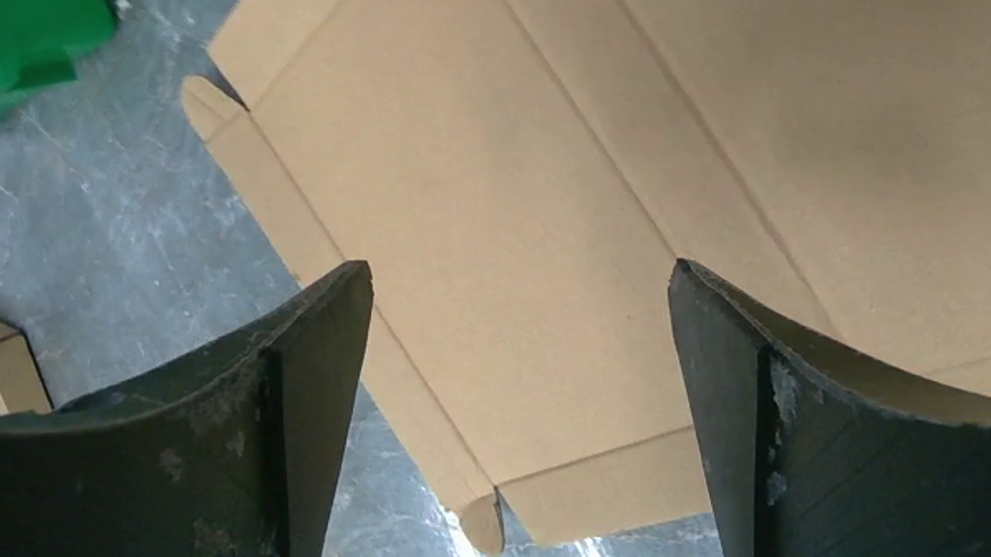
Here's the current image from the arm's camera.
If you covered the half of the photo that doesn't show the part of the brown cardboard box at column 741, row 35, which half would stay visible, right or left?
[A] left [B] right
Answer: [B]
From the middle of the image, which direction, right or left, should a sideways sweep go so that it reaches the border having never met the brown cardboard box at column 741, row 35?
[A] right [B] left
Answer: [B]
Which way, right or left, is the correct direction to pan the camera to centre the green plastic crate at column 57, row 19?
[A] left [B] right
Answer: [A]
